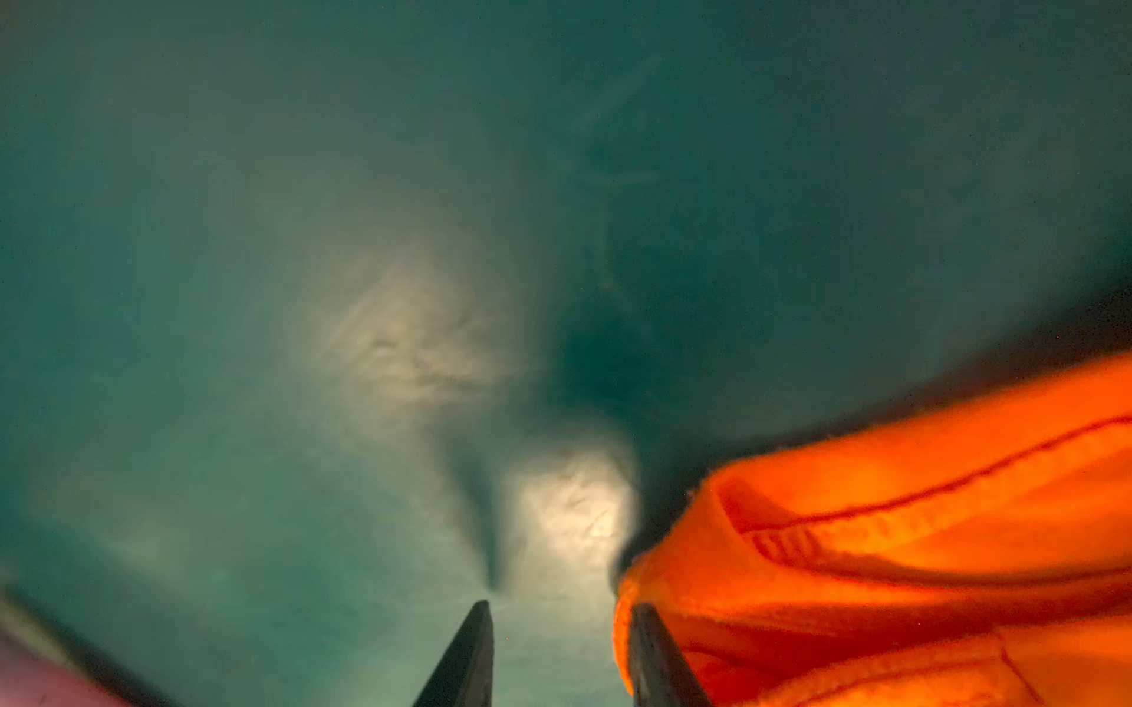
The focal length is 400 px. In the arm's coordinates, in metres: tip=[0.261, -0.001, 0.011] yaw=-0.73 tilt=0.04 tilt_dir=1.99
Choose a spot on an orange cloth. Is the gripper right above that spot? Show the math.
Orange cloth: pixel (898, 565)
Going straight down, the gripper lands at: (558, 563)
Gap right in the image ≈ 0.074 m
Gap up in the image ≈ 0.014 m
Image right, in the arm's axes = (cos(yaw), sin(yaw)) = (cos(-0.73), sin(-0.73)) = (0.745, -0.667)
Image up, in the arm's axes = (-sin(yaw), cos(yaw)) = (0.667, 0.745)
Move = gap right × image right + gap up × image up = 0.074 × (0.745, -0.667) + 0.014 × (0.667, 0.745) = (0.064, -0.039) m
New position = tip + move = (0.261, -0.001) + (0.064, -0.039) = (0.325, -0.040) m
Length of the move = √(0.064² + (-0.039)²) = 0.075 m
Lined up (within 0.02 m)? 0.075 ≥ 0.02, so no
